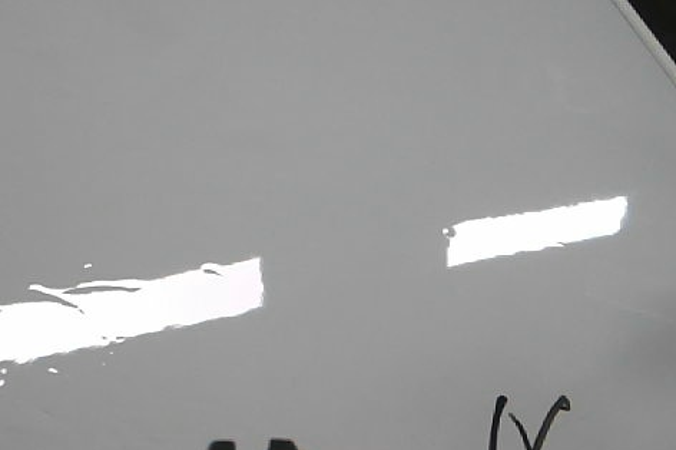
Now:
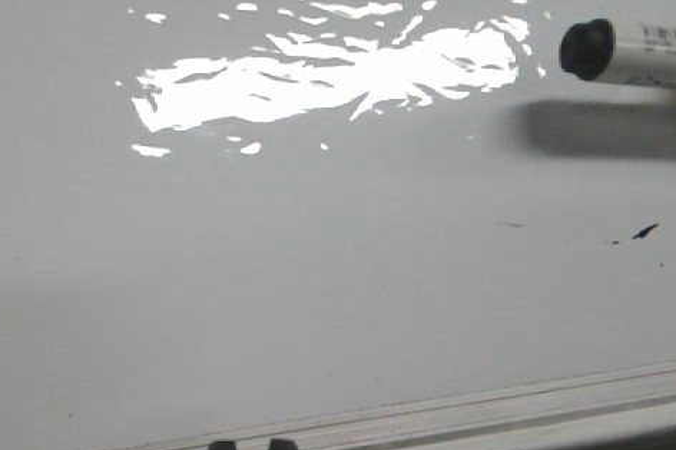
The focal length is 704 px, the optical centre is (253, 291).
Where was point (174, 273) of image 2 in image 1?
out of view
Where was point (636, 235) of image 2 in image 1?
out of view
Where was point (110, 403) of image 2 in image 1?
out of view
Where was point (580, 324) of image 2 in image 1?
out of view
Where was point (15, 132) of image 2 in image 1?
out of view
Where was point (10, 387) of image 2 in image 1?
out of view
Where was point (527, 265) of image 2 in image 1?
out of view
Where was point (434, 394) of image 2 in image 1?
out of view
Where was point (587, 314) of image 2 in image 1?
out of view
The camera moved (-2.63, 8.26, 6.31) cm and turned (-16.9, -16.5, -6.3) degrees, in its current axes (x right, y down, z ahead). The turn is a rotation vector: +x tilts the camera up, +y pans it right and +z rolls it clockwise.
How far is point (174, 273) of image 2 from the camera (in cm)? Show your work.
Same point in image 1: out of view, so can't triangulate
Estimated depth: about 19.3 cm
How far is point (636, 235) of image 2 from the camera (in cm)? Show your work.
Same point in image 1: out of view, so can't triangulate
Estimated depth: about 21.4 cm
